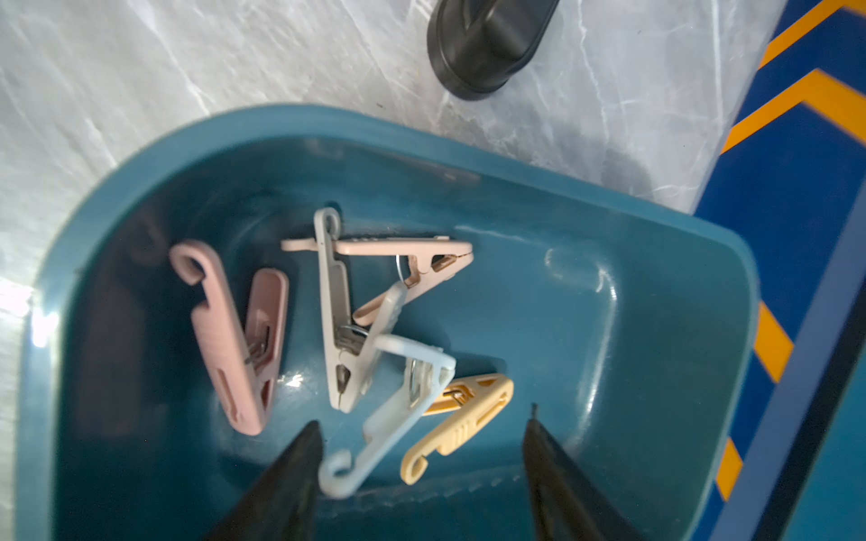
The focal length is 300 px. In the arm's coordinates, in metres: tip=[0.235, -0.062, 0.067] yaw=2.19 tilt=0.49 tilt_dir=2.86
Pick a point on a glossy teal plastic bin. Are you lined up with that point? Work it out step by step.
Glossy teal plastic bin: pixel (609, 291)
Spot straight below the gripper: (382, 360)
Gap right in the image: about 0.144 m
Gap up in the image: about 0.020 m
Image right, in the arm's axes = (cos(yaw), sin(yaw)) = (cos(2.19), sin(2.19)) = (-0.580, 0.814)
Image up, in the arm's axes = (-sin(yaw), cos(yaw)) = (-0.814, -0.580)
Move = gap right * image right + gap up * image up = 0.144 * (-0.580, 0.814) + 0.020 * (-0.814, -0.580) = (-0.100, 0.106) m
Target = tip + move = (0.235, -0.062) + (-0.100, 0.106) = (0.135, 0.044) m
Length of the move = sqrt((-0.100)^2 + 0.106^2) = 0.146 m
Lined up (within 0.02 m)? 0.146 >= 0.02, so no
